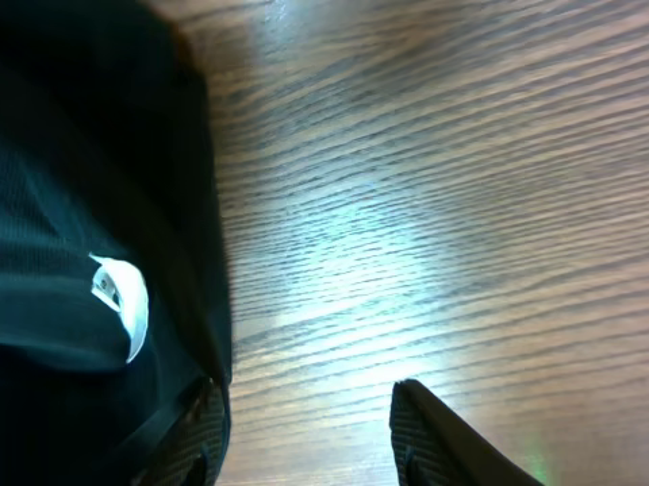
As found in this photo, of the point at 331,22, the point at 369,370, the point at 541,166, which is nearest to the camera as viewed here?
the point at 331,22

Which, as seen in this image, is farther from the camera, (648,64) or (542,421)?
(542,421)

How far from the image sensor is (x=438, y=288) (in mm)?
173

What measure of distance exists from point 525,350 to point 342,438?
0.102m

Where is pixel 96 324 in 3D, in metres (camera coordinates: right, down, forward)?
(-0.091, 0.033, 0.169)

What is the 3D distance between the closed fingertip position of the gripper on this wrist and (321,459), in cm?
16.9

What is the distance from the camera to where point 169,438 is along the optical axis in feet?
0.215

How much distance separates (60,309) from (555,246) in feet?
0.613

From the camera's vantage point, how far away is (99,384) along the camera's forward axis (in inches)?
7.32

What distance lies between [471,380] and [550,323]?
0.044 m

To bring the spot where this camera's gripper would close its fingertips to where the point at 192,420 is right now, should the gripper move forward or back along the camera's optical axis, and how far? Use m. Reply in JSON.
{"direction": "back", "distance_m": 0.018}

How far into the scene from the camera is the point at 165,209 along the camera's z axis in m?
0.151

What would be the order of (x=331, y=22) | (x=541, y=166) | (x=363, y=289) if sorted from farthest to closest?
(x=363, y=289) → (x=541, y=166) → (x=331, y=22)

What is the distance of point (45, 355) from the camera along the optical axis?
0.177 metres

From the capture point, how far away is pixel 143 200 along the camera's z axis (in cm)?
14.7

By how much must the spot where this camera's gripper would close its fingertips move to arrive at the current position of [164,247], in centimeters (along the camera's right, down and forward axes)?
(-5.2, -3.3, 5.9)

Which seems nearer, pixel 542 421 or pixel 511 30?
pixel 511 30

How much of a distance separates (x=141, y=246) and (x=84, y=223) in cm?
1.9

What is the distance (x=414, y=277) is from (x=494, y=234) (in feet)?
0.107

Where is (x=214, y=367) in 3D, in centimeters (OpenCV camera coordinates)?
(-4.8, 5.5, 19.0)

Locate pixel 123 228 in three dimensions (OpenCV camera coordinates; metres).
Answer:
(-0.068, -0.005, 0.145)

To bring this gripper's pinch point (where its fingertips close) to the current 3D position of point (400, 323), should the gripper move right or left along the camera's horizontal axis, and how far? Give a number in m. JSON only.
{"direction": "right", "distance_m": 0.036}

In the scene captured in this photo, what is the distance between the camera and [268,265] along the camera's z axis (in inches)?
6.67

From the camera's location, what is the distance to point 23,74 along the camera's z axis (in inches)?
4.96

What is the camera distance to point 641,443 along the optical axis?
0.220 metres
